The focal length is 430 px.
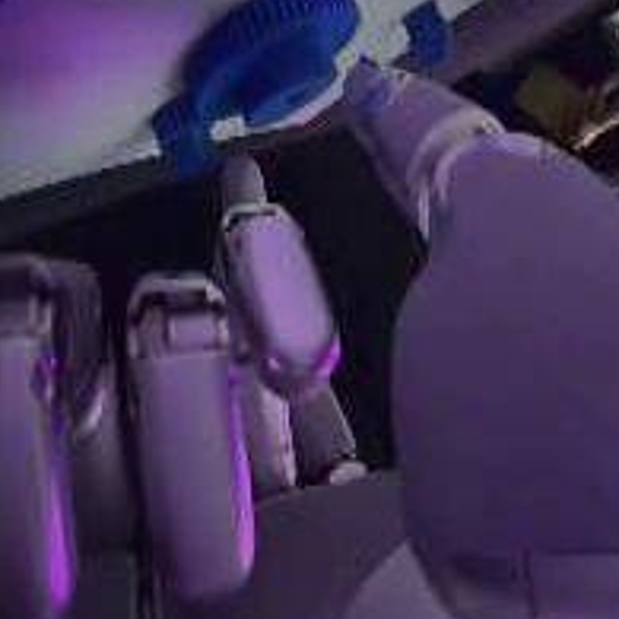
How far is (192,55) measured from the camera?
0.392 feet

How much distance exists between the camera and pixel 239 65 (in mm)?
115

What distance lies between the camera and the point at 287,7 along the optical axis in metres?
0.106

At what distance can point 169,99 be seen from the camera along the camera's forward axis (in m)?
0.139

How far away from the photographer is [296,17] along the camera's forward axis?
10.7 centimetres

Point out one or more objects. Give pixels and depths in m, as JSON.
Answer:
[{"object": "gear", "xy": [271, 55], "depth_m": 0.117}]
